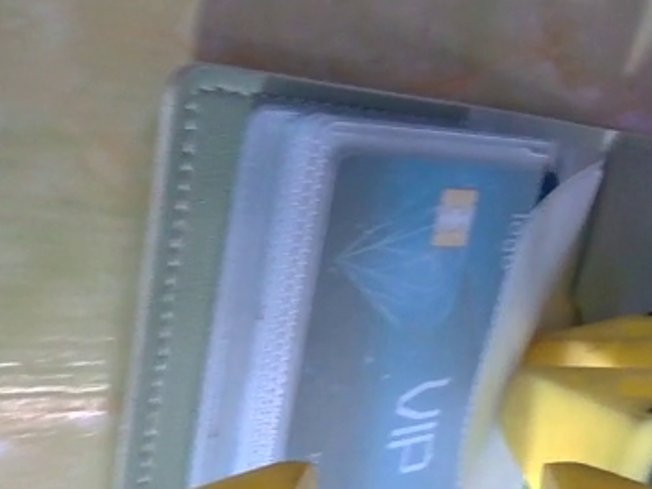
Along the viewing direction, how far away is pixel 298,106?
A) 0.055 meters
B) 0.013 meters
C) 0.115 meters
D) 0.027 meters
C
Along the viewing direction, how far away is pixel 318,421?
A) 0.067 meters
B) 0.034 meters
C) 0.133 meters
C
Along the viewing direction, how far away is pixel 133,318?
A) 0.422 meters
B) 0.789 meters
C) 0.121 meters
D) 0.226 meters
C
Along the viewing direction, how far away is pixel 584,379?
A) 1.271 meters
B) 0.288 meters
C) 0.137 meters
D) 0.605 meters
C
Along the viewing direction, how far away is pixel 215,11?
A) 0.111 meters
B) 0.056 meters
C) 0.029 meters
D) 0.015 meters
A
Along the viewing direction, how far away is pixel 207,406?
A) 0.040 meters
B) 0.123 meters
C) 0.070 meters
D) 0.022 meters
B
